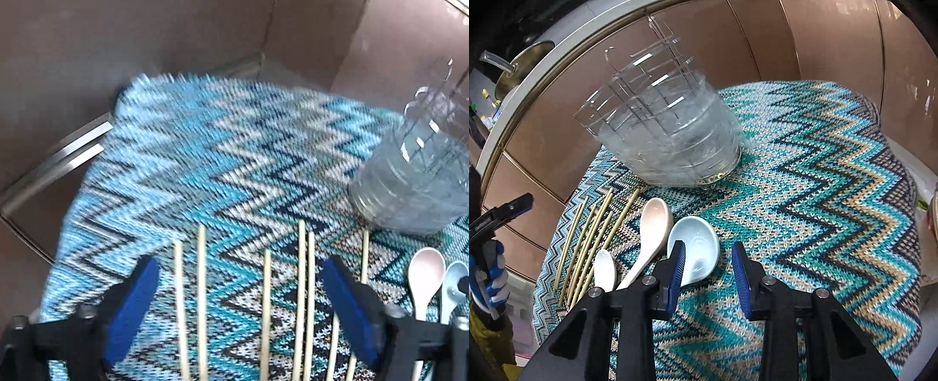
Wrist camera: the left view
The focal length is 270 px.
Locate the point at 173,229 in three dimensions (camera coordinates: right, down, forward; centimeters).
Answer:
(-5.2, 3.3, 22.0)

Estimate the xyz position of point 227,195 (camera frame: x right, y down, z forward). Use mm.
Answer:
(-6, 5, 246)

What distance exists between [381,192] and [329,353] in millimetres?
150

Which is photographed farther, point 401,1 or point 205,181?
point 401,1

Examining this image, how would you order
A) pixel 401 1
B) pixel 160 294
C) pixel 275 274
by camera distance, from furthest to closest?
pixel 401 1, pixel 275 274, pixel 160 294

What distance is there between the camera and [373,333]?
63 millimetres

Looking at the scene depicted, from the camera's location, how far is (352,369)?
163 mm

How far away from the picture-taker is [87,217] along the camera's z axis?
0.698 feet

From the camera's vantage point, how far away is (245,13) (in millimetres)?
383

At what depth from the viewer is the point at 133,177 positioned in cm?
24.3

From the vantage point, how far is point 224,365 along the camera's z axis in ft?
0.535

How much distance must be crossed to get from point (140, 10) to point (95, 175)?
0.662 ft

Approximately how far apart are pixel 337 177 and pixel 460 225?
0.211 metres

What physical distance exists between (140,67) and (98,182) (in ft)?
0.593

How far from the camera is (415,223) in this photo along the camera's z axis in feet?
0.737

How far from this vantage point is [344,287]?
0.288 feet

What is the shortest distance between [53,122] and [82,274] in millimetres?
199

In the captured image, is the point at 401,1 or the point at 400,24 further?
the point at 400,24

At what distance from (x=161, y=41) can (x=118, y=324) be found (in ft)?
1.145

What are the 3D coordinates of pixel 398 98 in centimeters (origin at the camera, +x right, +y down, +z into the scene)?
(64.2, -36.1, 84.9)

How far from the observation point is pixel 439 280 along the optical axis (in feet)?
0.658

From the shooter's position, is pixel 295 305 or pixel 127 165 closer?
pixel 295 305

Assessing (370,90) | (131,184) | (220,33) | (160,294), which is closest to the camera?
(160,294)
